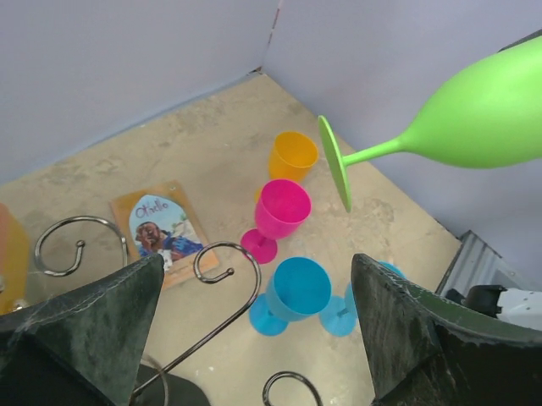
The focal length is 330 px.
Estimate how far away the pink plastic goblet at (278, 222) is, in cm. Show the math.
Real span ~ 7.0 cm
Endpoints: (257, 205), (291, 233)
Span in the image = sqrt((291 - 257)**2 + (233 - 205)**2) = 44 px
Distance = focal length * real span / span in the image = 330 * 7.0 / 44 = 52.5 cm
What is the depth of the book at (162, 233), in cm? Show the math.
Real span ~ 13.0 cm
Endpoints: (128, 249), (196, 218)
Span in the image = sqrt((196 - 128)**2 + (249 - 218)**2) = 75 px
Distance = focal length * real span / span in the image = 330 * 13.0 / 75 = 57.2 cm
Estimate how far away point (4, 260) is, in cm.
34.2
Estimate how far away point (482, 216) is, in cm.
79.8
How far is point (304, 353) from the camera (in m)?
0.562
